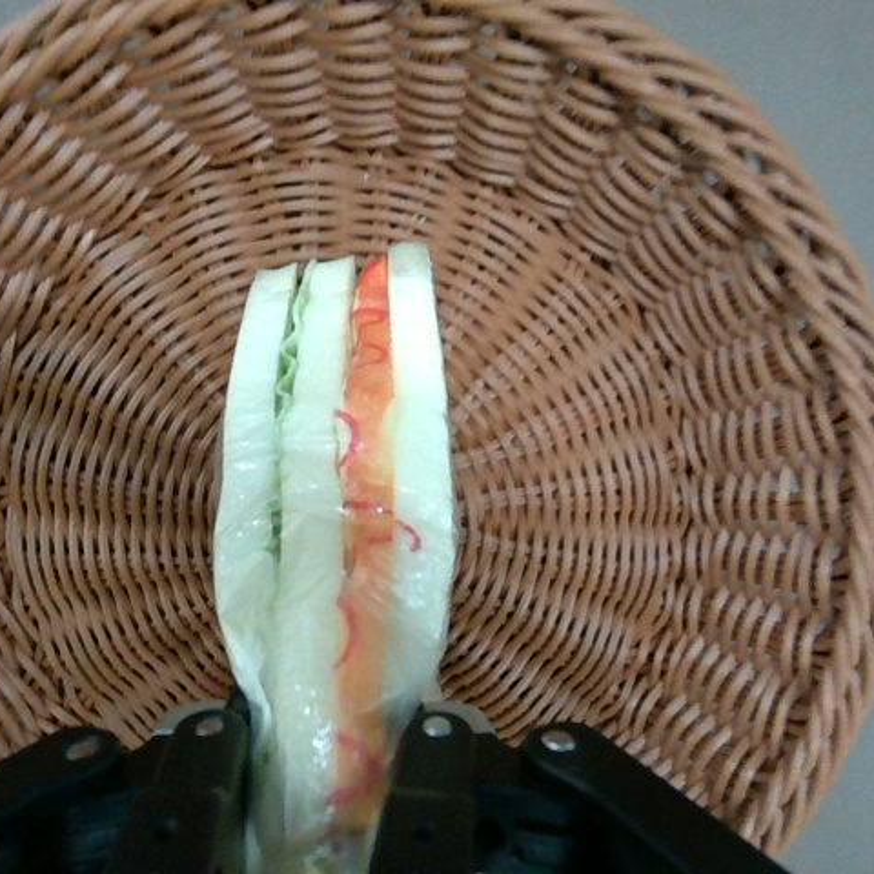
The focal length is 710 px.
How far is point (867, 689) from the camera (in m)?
0.181
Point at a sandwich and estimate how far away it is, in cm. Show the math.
Location: (339, 583)
Opposite edges: (215, 558), (454, 558)
Size in the image = 454 − 215 = 239 px
Physical size ≈ 4.7 cm
Distance = focal length × physical size / size in the image = 710 × 4.7 / 239 = 14.0 cm
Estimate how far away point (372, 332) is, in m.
0.156
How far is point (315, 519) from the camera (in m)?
0.138
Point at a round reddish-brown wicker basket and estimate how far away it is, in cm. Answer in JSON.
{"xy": [0, 419], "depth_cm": 21.8}
